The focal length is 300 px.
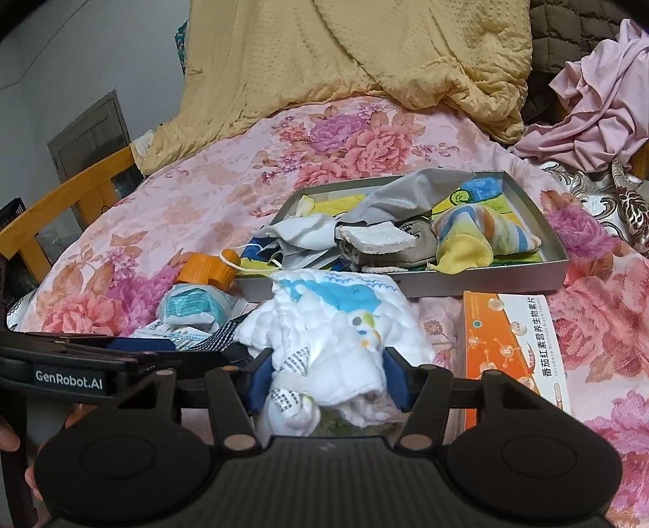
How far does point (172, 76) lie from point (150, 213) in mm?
1111

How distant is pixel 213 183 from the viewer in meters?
0.562

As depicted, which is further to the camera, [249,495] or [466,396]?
[466,396]

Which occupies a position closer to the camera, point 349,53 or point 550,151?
point 550,151

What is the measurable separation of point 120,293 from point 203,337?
0.175 metres

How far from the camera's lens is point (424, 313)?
27.1 centimetres

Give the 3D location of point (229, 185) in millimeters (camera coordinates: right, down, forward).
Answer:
(-199, -191, 556)

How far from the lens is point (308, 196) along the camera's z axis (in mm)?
511

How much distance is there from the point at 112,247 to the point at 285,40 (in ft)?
2.523

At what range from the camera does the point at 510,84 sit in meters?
0.472

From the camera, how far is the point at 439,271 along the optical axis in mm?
254

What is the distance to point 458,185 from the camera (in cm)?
29.4

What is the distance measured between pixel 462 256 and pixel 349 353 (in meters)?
0.171

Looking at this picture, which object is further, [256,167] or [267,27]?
[267,27]

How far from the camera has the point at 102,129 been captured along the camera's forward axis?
4.004 feet

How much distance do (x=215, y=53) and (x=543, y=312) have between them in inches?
48.16

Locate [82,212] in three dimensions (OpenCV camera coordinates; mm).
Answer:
(-573, -162, 511)

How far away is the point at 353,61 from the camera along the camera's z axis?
0.654 m

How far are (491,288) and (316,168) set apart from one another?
1.453 feet

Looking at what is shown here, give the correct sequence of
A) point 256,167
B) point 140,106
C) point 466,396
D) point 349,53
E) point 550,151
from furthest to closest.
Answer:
point 140,106 → point 349,53 → point 256,167 → point 550,151 → point 466,396

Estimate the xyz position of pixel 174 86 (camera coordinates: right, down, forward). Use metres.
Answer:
(-0.728, -0.919, 1.056)

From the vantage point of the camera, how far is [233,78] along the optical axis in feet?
2.585

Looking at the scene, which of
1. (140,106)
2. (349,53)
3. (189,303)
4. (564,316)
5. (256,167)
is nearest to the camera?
(564,316)
